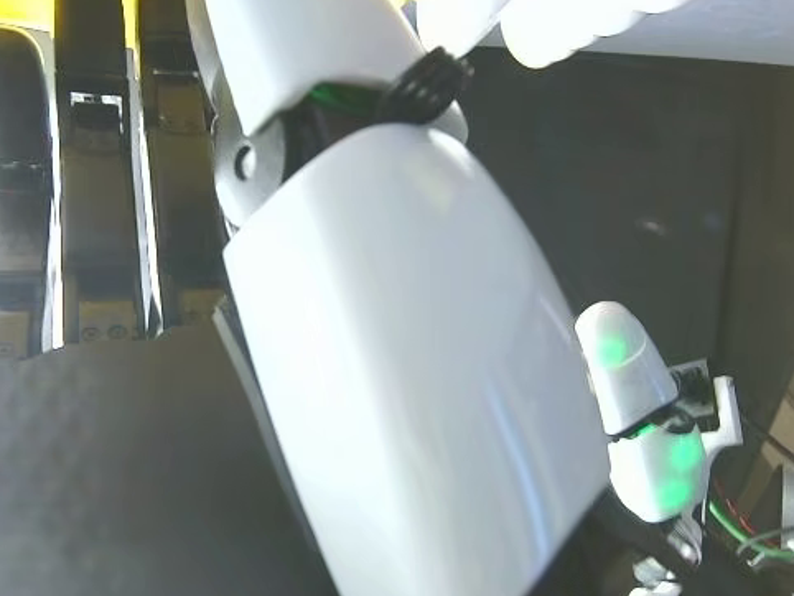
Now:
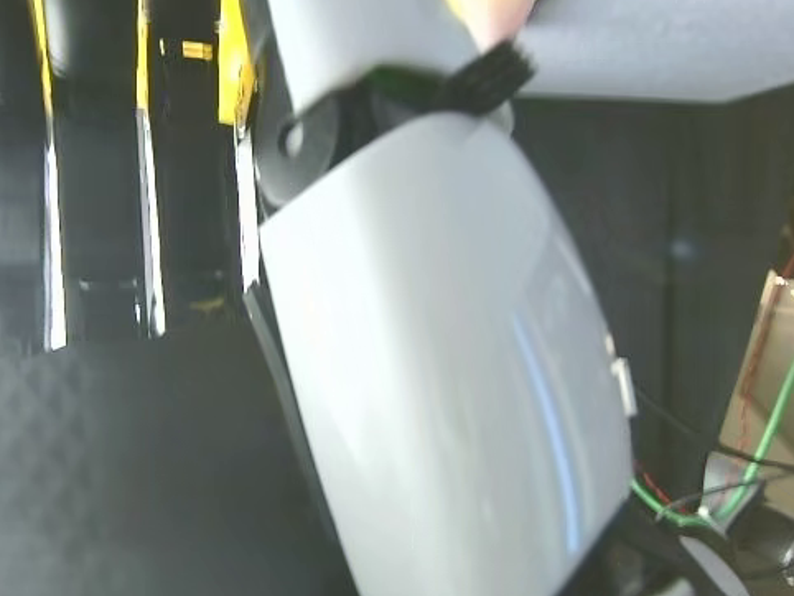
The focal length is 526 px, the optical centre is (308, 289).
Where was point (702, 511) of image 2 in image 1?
[791, 545]
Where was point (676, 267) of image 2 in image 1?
[736, 249]
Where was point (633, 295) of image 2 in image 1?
[687, 278]
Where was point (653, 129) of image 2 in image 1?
[724, 94]
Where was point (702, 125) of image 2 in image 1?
[779, 91]
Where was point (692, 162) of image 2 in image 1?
[765, 132]
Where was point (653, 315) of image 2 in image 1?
[707, 300]
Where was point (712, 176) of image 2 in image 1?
[785, 149]
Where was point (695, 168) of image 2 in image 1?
[768, 139]
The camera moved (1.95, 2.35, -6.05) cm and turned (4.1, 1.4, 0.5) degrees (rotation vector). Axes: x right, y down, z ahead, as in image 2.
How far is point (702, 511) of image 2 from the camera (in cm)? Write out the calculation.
In image 1: (791, 545)
Lens distortion: too large to triangulate
Depth: about 40.9 cm
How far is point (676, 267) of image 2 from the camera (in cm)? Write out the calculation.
In image 1: (736, 249)
Lens distortion: too large to triangulate
Depth: about 80.6 cm
